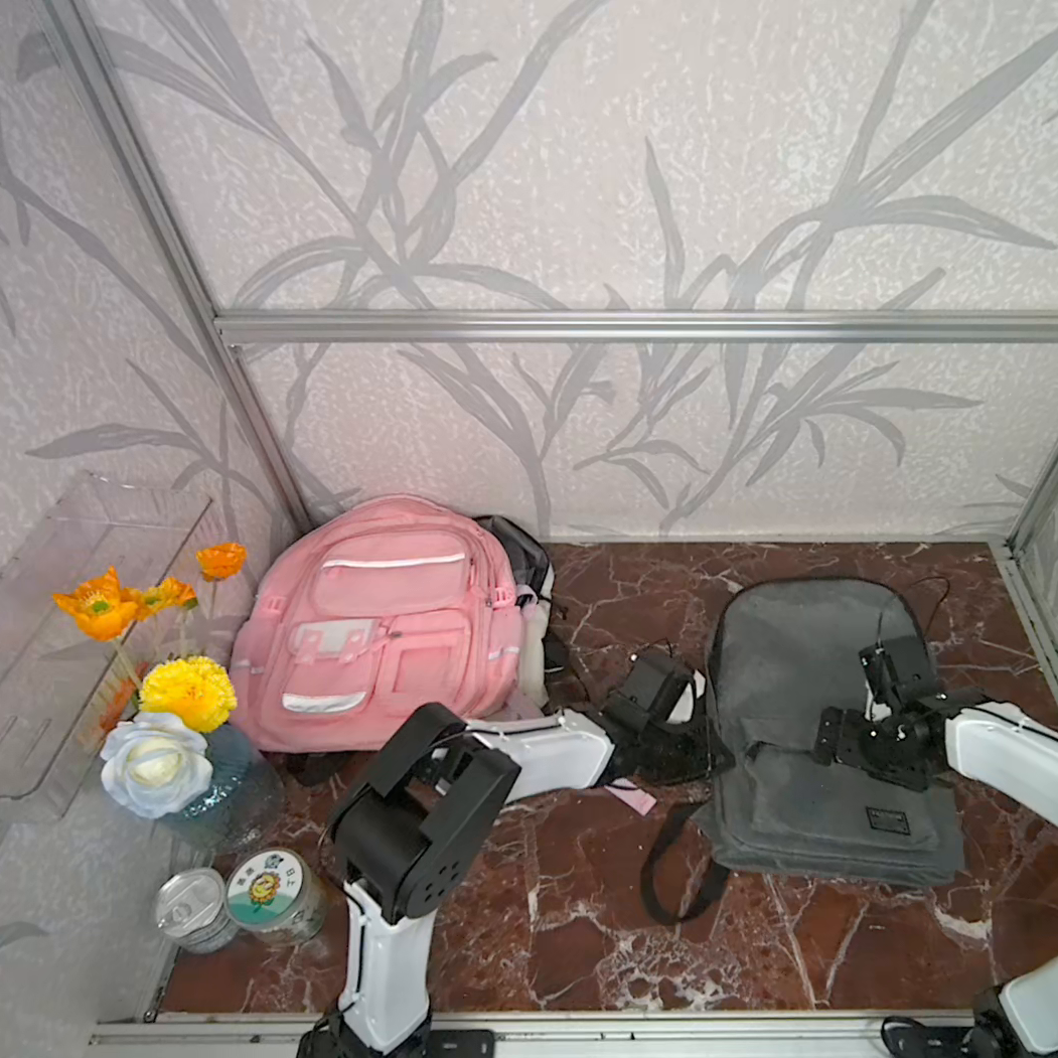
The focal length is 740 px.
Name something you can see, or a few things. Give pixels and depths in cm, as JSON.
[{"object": "yellow artificial flower", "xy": [197, 689], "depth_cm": 68.3}, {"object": "small orange artificial flower", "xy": [222, 559], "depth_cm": 75.1}, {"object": "teal glass vase", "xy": [242, 800], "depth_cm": 95.2}, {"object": "silver tin can", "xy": [191, 904], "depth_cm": 80.9}, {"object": "green labelled tin can", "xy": [276, 895], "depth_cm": 78.2}]
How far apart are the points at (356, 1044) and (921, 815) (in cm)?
65.2
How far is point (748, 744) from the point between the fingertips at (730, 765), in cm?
3.8
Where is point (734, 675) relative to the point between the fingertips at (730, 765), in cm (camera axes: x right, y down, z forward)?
1.6, -10.5, 8.3
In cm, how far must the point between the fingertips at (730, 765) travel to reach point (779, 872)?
13.7
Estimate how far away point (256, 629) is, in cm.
104.8
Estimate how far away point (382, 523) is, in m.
1.17
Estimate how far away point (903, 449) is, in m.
1.15
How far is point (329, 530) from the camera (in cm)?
114.5
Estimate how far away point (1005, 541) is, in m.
1.27
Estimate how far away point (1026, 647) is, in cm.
109.9
